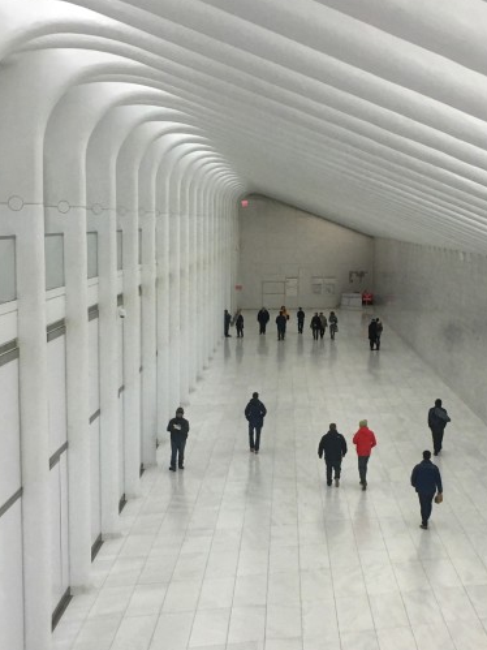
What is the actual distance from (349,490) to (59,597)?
5.75 metres

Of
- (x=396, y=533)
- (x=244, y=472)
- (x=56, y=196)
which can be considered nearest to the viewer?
(x=56, y=196)

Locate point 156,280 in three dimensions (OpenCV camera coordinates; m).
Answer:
(-1.47, -0.73, 16.72)

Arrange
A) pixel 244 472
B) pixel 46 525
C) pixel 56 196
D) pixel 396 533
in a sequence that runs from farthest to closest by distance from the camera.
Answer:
pixel 244 472 → pixel 396 533 → pixel 56 196 → pixel 46 525

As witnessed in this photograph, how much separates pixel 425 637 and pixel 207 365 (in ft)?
59.4

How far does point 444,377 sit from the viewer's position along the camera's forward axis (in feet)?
80.4

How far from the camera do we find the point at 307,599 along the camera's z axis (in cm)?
1009

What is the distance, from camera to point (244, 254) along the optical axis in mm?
42686

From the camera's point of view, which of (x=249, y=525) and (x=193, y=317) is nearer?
(x=249, y=525)

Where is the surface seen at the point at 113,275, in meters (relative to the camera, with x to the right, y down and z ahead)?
(-1.55, -0.58, 11.80)

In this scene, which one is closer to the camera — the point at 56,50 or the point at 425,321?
the point at 56,50

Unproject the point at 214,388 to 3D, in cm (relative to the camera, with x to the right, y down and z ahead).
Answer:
(-70, 154, 2327)

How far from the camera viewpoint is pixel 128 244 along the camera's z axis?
13.7m

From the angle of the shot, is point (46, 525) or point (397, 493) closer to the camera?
point (46, 525)

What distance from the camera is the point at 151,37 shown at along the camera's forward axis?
26.2 feet

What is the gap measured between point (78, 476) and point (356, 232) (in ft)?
112

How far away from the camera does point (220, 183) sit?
98.0 feet

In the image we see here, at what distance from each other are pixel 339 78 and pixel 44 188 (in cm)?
465

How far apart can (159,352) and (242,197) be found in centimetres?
2620

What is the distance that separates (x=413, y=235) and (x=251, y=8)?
20.1m

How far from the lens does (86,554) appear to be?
10.4m

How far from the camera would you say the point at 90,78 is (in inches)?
363

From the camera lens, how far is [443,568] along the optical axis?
10948 millimetres
